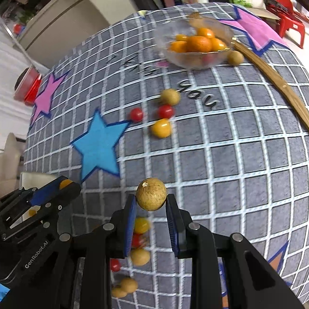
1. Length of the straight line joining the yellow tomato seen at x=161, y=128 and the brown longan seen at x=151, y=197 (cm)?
10 cm
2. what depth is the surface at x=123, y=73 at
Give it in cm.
24 cm
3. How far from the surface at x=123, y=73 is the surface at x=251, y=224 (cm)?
31 cm
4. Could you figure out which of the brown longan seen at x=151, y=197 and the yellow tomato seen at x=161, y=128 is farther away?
The yellow tomato
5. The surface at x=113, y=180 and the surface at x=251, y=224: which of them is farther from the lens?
The surface at x=113, y=180
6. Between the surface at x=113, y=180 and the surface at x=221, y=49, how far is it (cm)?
25 cm
